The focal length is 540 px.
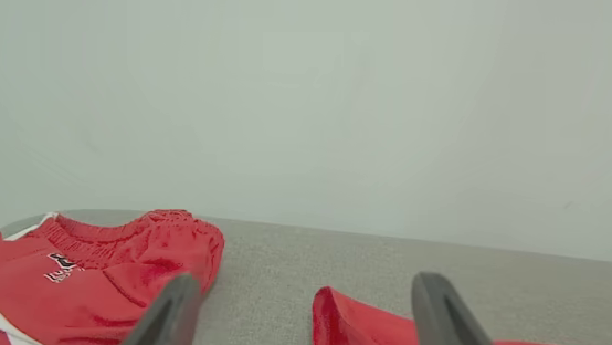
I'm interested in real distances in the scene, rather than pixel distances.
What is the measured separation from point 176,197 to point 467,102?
36.1 centimetres

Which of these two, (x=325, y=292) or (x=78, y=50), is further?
(x=78, y=50)

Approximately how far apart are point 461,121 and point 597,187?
0.18 metres

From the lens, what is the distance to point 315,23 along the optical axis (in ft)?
2.01

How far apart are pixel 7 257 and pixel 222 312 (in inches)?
6.24

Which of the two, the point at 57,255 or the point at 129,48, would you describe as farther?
the point at 129,48

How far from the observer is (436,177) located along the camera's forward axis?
646 mm

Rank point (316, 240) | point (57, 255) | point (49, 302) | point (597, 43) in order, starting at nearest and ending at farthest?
1. point (49, 302)
2. point (57, 255)
3. point (316, 240)
4. point (597, 43)

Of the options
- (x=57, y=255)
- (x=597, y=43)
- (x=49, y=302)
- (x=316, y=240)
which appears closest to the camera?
(x=49, y=302)

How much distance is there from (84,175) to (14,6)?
0.646 feet

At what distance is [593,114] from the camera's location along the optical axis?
62.1 cm

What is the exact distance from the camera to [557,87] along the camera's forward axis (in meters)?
0.62

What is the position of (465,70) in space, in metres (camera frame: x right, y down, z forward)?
(0.175, -0.109, 0.616)

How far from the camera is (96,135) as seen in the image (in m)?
0.65

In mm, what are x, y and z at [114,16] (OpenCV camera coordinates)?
(-209, -168, 621)

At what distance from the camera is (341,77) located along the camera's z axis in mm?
624

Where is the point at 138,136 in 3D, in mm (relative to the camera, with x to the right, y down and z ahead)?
(-198, -41, 651)

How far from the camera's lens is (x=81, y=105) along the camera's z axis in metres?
0.65

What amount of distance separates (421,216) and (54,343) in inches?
18.69

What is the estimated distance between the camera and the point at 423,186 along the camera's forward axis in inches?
25.56

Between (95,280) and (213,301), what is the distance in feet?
0.26

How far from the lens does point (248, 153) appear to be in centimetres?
64.9

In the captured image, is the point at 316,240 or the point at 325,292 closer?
the point at 325,292
